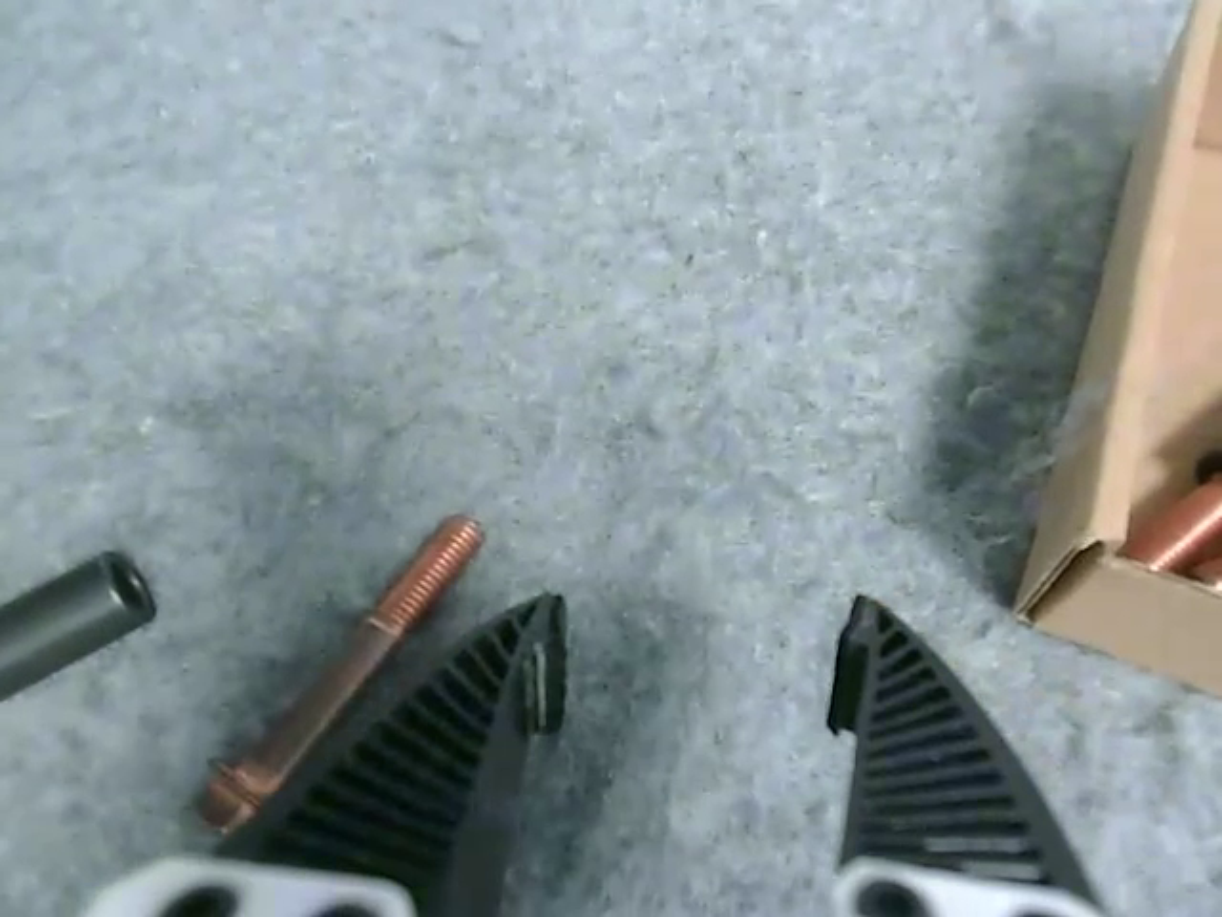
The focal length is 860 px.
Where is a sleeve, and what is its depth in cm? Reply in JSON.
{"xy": [67, 616], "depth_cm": 17.3}
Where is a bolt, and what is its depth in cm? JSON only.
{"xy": [344, 669], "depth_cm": 16.4}
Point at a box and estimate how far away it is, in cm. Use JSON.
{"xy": [1144, 373], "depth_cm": 14.5}
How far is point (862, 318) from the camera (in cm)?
20.4
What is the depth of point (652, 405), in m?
0.20
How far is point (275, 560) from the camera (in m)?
0.18
